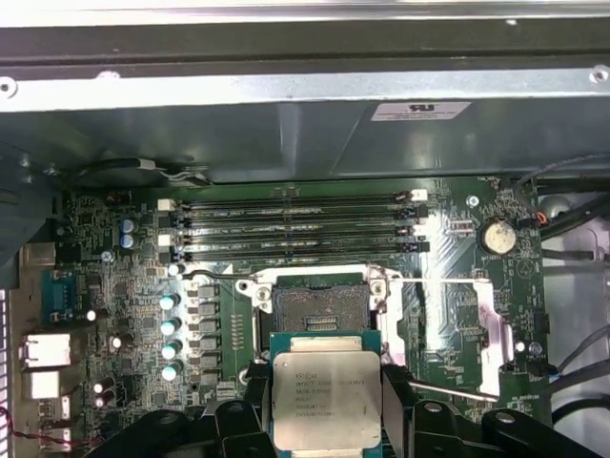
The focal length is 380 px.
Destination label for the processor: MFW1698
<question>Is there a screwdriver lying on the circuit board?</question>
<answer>No, there isn't.</answer>
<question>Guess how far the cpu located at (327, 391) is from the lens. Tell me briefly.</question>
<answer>Roughly 15.0 centimeters from the viewpoint.</answer>
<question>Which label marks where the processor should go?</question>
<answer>The processor should go to the place labelled MFW1698.</answer>
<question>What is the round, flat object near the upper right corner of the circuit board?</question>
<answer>It looks like a coin cell battery.</answer>
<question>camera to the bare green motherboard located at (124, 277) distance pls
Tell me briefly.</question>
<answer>Roughly 23.2 centimeters.</answer>
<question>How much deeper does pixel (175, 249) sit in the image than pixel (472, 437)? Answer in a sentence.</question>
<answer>I'd say 11.5 centimeters.</answer>
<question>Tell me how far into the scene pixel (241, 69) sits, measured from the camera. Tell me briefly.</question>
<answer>8.6 centimeters or so.</answer>
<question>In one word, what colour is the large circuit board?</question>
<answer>Green</answer>
